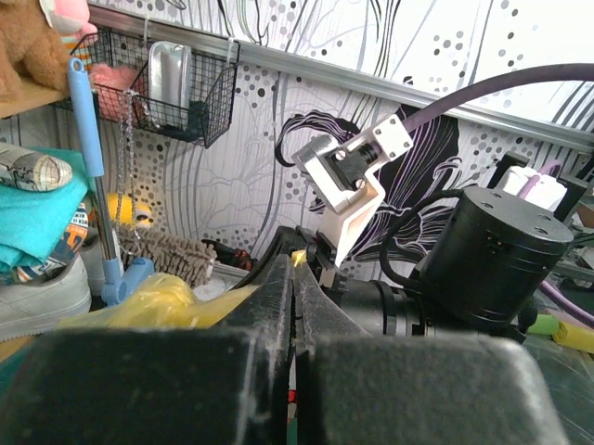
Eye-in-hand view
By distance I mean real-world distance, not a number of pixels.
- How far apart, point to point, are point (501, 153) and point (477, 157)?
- about 4.2 cm
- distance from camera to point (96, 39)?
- about 62.6 cm
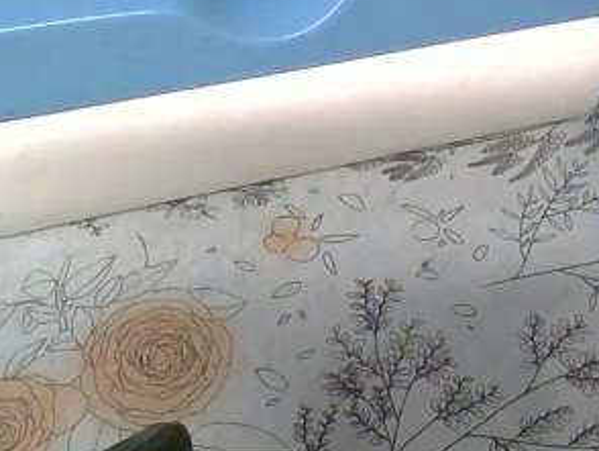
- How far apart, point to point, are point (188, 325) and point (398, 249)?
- about 6.2 cm
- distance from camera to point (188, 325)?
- about 21.8 cm
